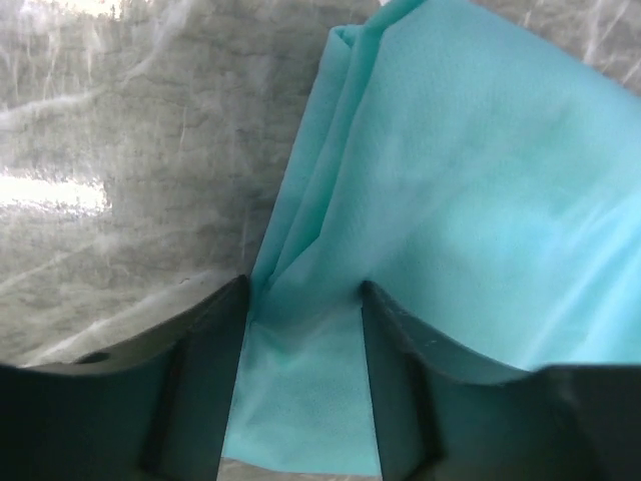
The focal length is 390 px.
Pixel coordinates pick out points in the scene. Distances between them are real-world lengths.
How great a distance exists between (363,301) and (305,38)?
0.092m

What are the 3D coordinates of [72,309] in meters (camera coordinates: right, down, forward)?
(-0.086, 0.023, 0.136)

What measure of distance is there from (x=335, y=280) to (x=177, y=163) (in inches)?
2.56

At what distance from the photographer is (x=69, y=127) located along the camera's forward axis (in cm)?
11.3

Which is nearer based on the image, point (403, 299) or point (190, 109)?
point (190, 109)

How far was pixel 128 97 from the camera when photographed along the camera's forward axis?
0.114 m

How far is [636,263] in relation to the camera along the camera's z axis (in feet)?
0.572

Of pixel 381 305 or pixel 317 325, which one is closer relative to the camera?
pixel 381 305

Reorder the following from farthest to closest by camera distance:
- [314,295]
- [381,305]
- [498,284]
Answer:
[498,284]
[314,295]
[381,305]

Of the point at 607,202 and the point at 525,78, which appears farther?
the point at 607,202

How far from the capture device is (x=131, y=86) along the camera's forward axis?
0.113 meters

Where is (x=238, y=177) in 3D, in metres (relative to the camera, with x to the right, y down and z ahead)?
(-0.027, -0.022, 0.134)

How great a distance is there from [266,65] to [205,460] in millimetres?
113

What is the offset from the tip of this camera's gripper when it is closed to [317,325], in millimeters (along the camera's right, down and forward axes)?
(6, 13, -1)

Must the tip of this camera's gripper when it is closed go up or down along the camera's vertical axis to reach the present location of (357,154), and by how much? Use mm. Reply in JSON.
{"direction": "up", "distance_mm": 45}

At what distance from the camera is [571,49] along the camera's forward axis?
0.494 feet

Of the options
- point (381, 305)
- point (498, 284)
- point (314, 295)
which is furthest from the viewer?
point (498, 284)

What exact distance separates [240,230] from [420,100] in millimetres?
75

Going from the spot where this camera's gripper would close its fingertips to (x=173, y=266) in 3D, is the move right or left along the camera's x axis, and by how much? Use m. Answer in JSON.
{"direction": "left", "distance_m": 0.046}

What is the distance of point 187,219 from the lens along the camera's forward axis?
135 mm

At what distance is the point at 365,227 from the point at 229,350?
5.9 cm

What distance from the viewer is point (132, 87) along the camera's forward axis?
4.45 inches

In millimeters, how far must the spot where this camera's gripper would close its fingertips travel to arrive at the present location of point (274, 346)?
25

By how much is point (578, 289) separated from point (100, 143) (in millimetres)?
197

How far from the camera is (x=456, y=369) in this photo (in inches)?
2.66

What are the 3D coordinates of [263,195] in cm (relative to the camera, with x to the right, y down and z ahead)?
(-2.0, -1.7, 13.9)

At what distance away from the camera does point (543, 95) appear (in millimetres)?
128
